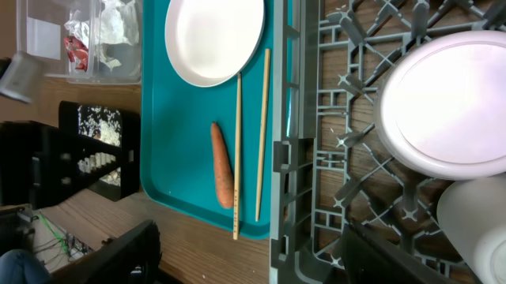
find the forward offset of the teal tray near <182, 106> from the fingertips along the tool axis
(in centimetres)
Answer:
The axial distance from the jaws to the teal tray near <182, 106> is 35.2 cm.
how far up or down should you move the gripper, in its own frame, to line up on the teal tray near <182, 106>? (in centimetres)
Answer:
In the gripper's own frame, the vertical correction needed to align with the teal tray near <182, 106> is 5.8 cm down.
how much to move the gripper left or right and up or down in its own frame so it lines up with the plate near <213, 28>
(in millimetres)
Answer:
The alignment correction needed for the plate near <213, 28> in gripper coordinates is 59 mm left and 66 mm up.
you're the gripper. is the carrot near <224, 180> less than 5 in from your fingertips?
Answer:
Nope.
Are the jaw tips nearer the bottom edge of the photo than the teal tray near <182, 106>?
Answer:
Yep.
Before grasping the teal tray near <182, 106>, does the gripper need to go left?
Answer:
Yep.
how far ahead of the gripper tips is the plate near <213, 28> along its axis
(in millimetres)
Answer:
Only counting the approach direction, the plate near <213, 28> is forward of the fingertip plane by 353 mm.
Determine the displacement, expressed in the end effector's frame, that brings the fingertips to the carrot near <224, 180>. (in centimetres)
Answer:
The hand-frame displacement from the fingertips to the carrot near <224, 180> is 4.0 cm left, 13.5 cm down and 24.2 cm forward.
